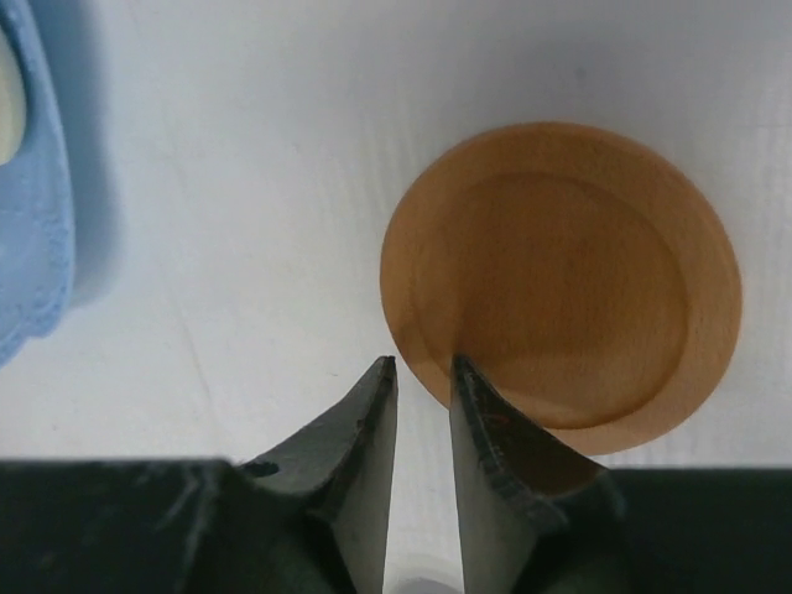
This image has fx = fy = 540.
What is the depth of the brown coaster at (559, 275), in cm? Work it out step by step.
Real span ≈ 8.9 cm
Edge pixels: (392, 221), (735, 341)
Span in pixels = sqrt((735 - 392)^2 + (341 - 221)^2) = 363 px
Depth = focal length * real span / span in pixels = 540 * 8.9 / 363 = 13.2 cm
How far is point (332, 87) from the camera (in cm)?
13.9
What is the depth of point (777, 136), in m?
0.104
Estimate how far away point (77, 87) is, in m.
0.178
